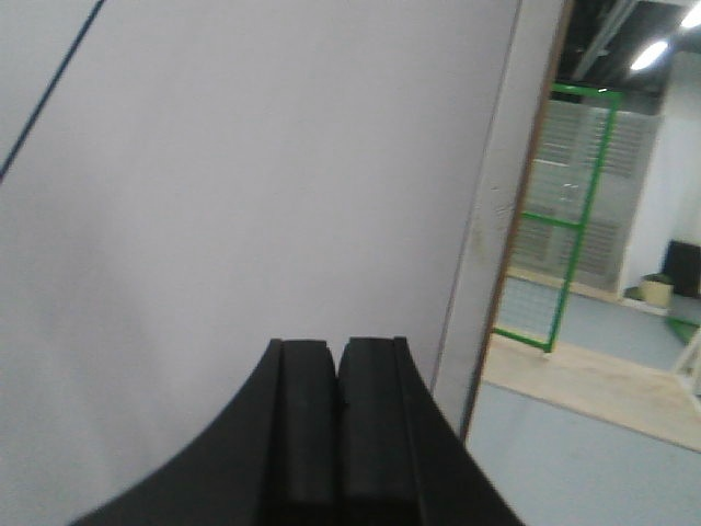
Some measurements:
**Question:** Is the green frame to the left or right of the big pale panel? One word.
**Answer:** Right

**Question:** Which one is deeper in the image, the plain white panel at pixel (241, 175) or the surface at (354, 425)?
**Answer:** plain white panel at pixel (241, 175)

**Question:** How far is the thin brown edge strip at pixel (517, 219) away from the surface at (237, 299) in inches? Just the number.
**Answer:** 11.6

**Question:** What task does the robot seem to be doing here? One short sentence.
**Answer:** No clear task is visible; the gripper is just facing a blank pale surface with nothing in its grasp.

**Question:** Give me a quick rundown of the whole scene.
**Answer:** A large plain whitish panel fills most of the view, with a dark gripper poking in from the bottom. Past the panel's edge on the right is a blurry indoor space with a grey floor, a green-framed mesh structure and bright ceiling lights.

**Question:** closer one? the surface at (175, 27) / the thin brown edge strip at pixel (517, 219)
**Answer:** thin brown edge strip at pixel (517, 219)

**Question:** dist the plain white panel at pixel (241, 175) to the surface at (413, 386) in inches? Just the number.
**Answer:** 19.7

